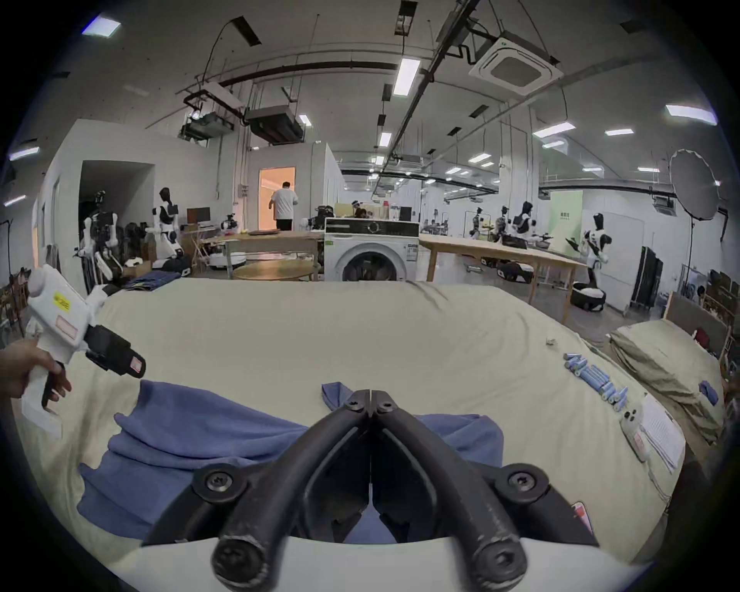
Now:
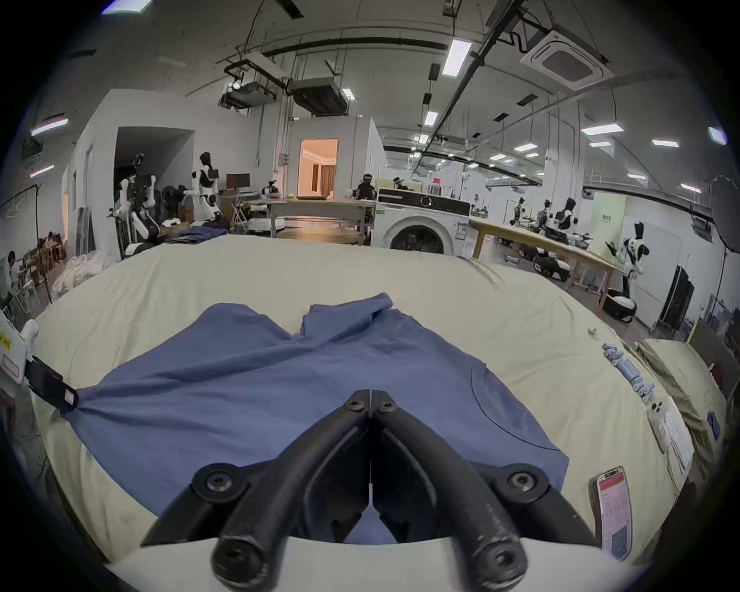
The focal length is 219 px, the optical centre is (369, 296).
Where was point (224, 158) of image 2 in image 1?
[185, 191]
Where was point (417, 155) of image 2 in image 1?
[375, 176]
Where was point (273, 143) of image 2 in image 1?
[231, 175]
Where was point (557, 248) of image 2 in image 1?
[515, 255]
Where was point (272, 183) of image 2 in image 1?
[230, 216]
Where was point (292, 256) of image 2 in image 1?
[237, 301]
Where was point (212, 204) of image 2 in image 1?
[173, 240]
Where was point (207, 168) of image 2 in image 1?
[167, 204]
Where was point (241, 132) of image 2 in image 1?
[200, 164]
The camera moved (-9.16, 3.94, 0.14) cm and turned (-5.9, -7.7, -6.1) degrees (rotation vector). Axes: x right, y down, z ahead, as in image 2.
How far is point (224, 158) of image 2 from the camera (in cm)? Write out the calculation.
Match in image 1: (185, 191)
Lens distortion: too large to triangulate
Depth by eye ≈ 378.2 cm
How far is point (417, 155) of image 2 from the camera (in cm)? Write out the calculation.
Match in image 1: (375, 176)
Lens distortion: too large to triangulate
Depth by eye ≈ 671.7 cm
